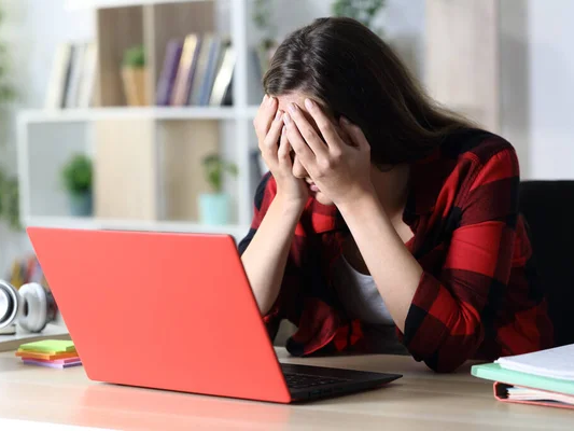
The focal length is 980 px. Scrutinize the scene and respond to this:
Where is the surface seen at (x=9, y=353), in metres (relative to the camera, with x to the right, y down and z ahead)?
(-0.41, 0.20, 1.43)

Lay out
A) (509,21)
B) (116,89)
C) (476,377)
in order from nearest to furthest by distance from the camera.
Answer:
(476,377) < (509,21) < (116,89)

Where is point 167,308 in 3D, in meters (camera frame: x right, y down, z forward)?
(-0.13, 0.10, 1.06)

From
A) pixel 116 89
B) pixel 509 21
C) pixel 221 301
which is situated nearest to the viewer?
pixel 221 301

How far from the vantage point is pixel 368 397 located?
3.55 feet

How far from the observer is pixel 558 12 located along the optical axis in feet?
9.82

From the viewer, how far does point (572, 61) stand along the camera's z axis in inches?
118

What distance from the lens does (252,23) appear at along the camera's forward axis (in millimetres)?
3367

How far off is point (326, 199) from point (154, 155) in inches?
86.7

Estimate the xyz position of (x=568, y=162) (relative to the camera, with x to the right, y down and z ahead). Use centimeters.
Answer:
(87, -16, 303)

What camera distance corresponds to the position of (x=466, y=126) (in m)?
1.52

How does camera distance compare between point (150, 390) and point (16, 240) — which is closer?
point (150, 390)

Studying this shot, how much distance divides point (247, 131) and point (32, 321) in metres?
1.84

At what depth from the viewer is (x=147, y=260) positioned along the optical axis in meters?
1.05

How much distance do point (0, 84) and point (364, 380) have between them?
3416 millimetres

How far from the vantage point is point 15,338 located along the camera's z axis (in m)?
1.47

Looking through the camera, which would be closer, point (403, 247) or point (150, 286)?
point (150, 286)

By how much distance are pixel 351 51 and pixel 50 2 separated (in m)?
2.94

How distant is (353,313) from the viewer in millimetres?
1490

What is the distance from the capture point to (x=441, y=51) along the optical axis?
2.93m

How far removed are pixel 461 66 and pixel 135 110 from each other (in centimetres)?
124

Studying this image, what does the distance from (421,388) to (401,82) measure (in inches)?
19.7

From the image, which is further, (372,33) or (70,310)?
(372,33)
